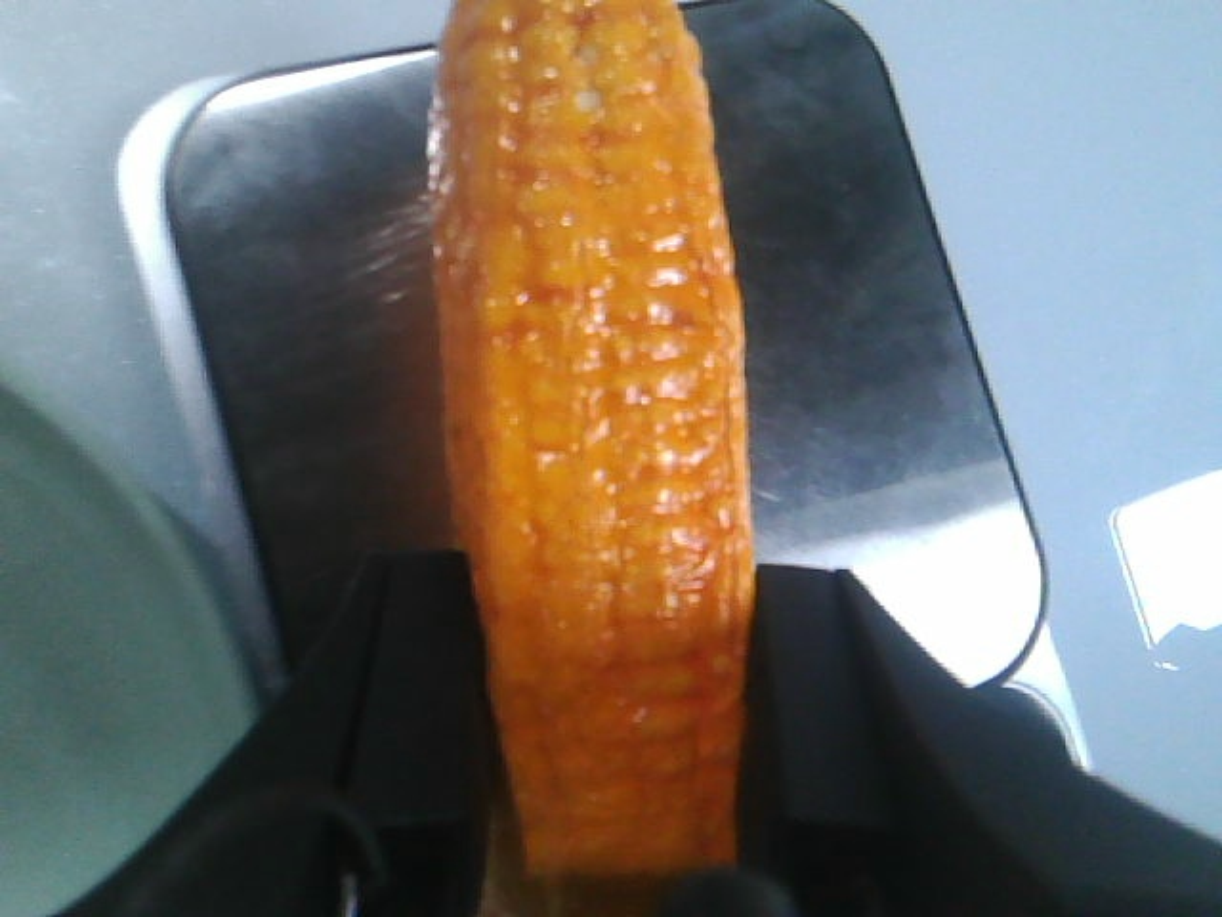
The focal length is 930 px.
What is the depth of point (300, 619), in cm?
14.1
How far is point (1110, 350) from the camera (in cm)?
24.7
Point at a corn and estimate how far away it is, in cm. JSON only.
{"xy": [592, 306], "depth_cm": 9.6}
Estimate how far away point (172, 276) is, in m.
0.145
